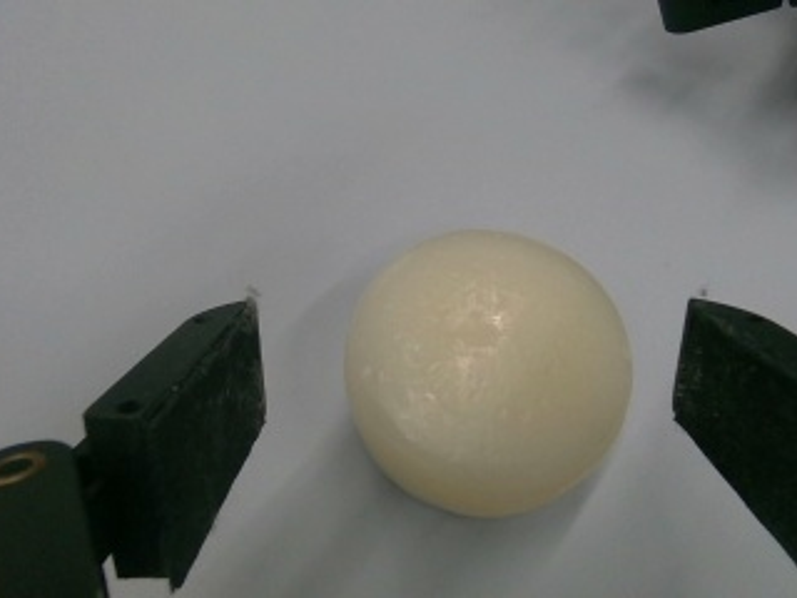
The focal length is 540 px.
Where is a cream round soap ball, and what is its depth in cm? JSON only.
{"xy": [489, 362], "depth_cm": 11.2}
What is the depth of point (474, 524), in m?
0.130
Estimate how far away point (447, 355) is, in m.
0.113
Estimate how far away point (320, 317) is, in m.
0.157
